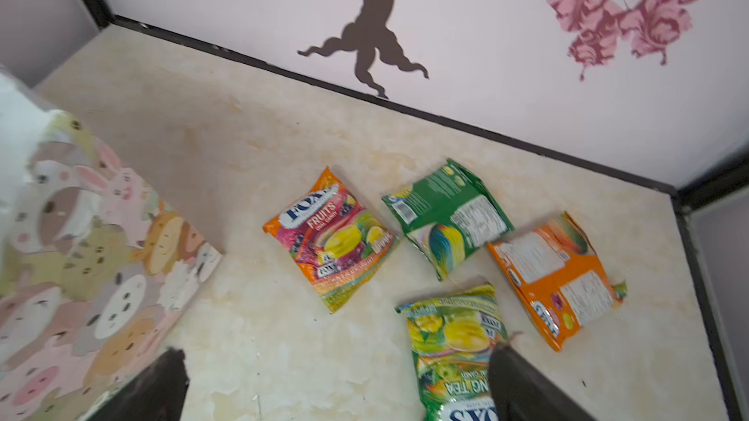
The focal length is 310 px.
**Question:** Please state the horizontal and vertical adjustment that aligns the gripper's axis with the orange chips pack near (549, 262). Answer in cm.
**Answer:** In the gripper frame, pointing the fingers straight at the orange chips pack near (549, 262) calls for a shift of 28.3 centimeters to the right and 18.0 centimeters down.

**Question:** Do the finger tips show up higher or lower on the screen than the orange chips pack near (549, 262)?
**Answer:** The finger tips are lower in the image.

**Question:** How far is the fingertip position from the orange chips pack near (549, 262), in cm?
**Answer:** 43.1 centimeters, roughly.

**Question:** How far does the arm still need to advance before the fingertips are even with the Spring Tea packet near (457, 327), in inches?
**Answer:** 7.8 inches in the pointing direction.

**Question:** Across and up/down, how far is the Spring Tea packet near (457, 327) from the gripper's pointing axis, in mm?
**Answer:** Move the gripper 140 millimeters to the right and 211 millimeters down.

